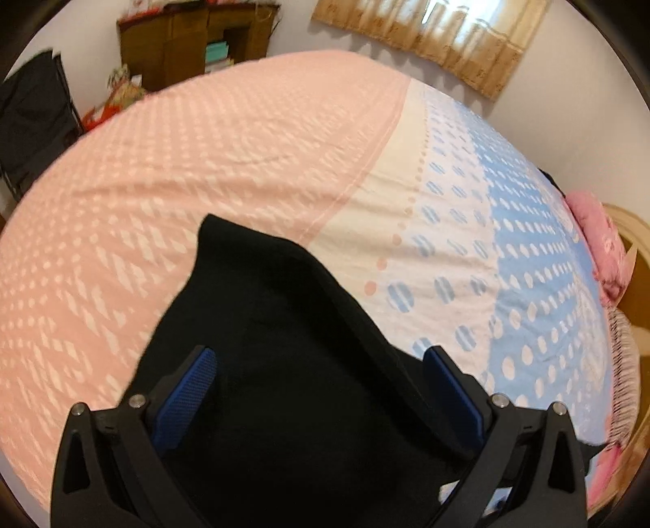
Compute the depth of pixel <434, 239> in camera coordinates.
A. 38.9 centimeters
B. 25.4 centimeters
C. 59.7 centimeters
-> B. 25.4 centimeters
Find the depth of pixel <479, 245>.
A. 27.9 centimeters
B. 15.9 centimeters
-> A. 27.9 centimeters
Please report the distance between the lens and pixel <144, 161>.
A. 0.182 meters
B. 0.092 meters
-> A. 0.182 meters
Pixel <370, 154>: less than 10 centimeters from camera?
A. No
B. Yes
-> A. No
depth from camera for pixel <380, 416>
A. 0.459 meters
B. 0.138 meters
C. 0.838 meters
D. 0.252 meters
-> B. 0.138 meters
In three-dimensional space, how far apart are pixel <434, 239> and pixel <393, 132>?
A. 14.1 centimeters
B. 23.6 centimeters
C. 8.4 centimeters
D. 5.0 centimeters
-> B. 23.6 centimeters
